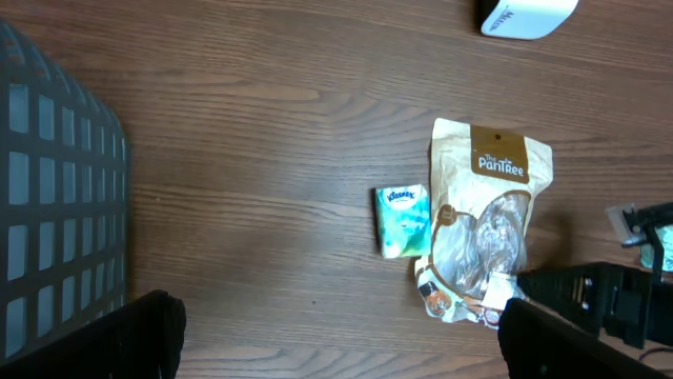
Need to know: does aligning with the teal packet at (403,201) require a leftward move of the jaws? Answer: No
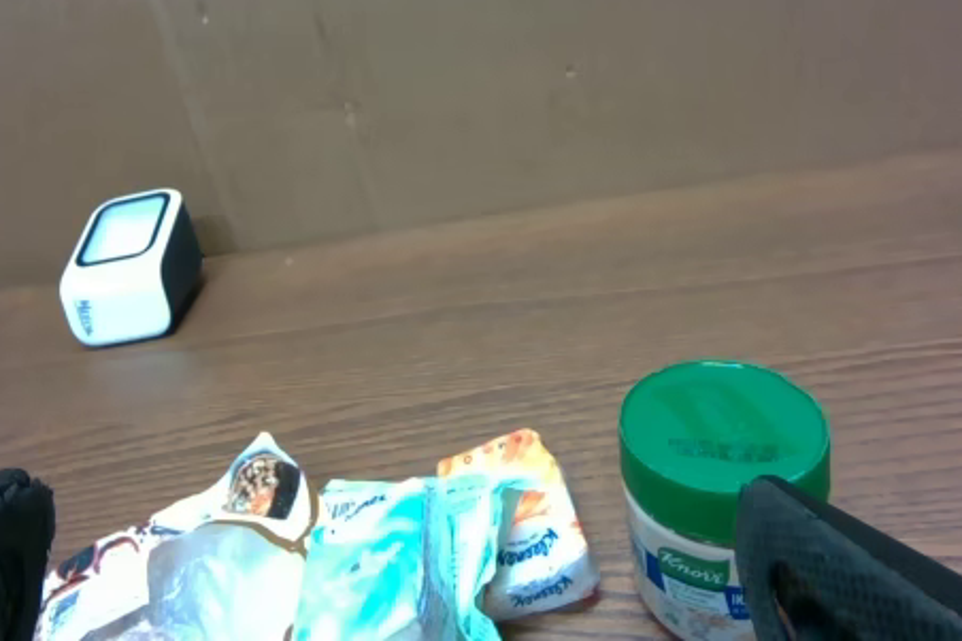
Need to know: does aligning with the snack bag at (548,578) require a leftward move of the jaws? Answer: No
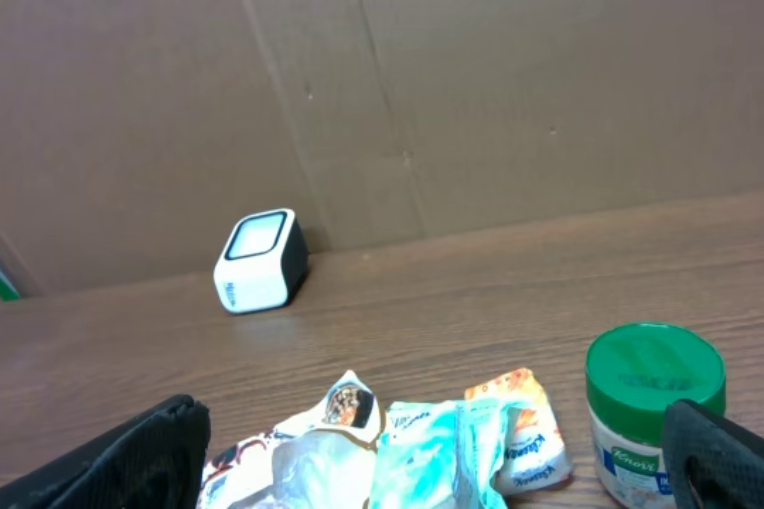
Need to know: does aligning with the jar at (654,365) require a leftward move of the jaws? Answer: No
